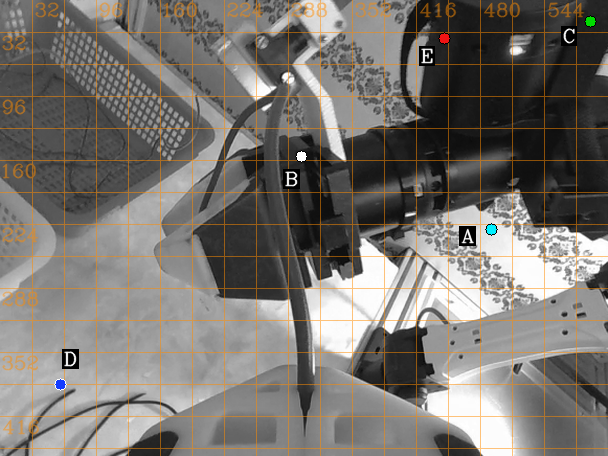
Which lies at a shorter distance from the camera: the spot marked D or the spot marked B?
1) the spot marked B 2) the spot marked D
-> 1)
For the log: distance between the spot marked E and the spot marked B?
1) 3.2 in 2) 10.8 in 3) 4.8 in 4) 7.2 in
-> 1)
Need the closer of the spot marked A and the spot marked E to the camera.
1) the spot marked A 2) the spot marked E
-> 2)
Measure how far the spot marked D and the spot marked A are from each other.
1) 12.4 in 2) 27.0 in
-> 2)
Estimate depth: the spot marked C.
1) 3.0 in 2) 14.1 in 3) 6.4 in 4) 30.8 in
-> 3)
